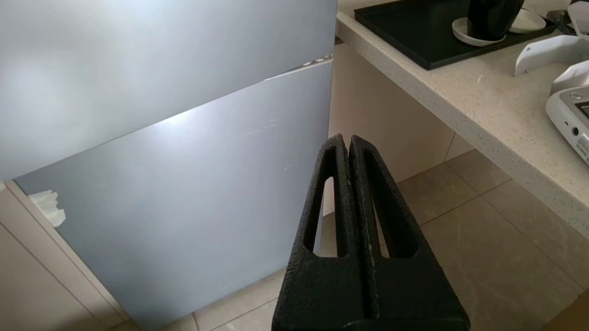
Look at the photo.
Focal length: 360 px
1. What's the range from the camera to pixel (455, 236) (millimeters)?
1356 millimeters
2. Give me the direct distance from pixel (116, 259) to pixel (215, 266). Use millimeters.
276 millimeters
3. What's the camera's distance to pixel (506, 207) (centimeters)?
143.4 centimeters
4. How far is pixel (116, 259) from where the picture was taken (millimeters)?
851 millimeters
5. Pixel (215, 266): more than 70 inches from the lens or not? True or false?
False
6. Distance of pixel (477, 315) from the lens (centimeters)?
115.5 centimeters
